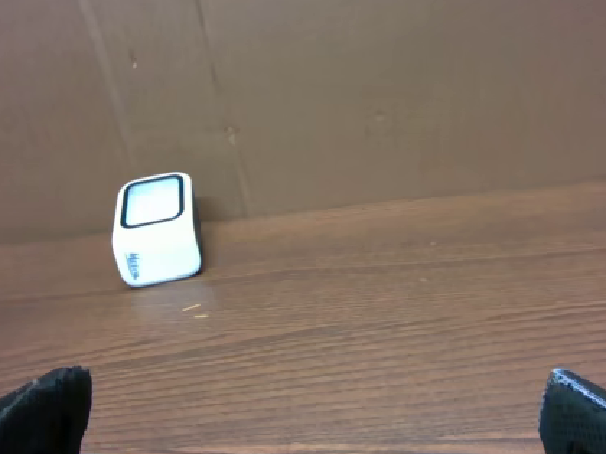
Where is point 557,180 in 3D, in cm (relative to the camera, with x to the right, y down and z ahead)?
(33.0, -6.0, 59.5)

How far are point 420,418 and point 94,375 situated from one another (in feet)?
0.899

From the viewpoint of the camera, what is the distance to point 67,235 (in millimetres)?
706

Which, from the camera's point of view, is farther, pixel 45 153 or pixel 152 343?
pixel 45 153

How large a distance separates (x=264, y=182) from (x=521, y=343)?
388mm

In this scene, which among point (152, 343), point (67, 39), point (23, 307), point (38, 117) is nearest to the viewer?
point (152, 343)

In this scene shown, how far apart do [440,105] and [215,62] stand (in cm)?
28.1

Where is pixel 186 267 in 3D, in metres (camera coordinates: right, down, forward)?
(-0.129, 0.045, 0.524)

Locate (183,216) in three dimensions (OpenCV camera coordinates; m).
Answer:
(-0.131, -0.011, 0.522)

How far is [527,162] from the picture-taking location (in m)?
0.589

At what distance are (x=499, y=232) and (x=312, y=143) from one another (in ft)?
0.832

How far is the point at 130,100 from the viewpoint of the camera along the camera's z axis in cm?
60.5

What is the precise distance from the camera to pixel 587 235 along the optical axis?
473 millimetres

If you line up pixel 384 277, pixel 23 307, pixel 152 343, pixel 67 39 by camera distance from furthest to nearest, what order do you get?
pixel 67 39 → pixel 23 307 → pixel 384 277 → pixel 152 343

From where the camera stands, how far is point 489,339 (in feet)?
1.191

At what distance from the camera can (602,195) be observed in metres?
0.545

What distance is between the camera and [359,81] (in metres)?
0.567

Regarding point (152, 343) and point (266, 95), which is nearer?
point (152, 343)

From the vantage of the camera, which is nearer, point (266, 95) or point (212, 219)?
point (266, 95)

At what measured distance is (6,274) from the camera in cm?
61.7

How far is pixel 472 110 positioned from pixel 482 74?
0.142ft

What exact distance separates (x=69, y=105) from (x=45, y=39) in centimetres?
8.3

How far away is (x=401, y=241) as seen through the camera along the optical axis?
0.527 metres
